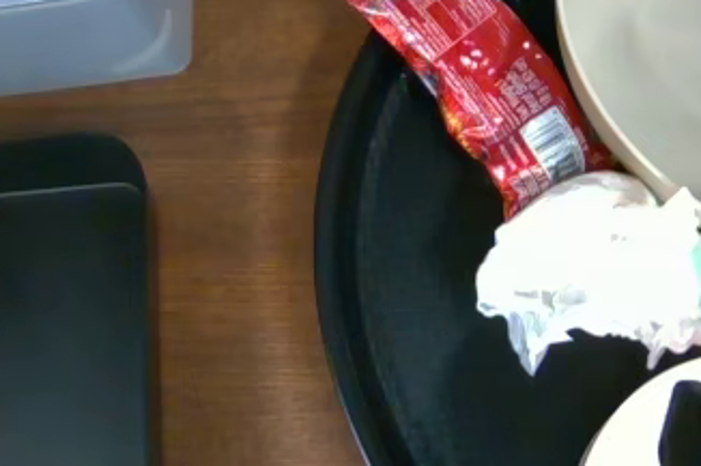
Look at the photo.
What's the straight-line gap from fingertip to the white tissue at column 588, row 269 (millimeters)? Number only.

178

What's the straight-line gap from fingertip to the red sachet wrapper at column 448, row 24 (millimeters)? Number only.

208

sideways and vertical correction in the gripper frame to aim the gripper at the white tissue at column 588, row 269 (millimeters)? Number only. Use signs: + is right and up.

[92, -67]

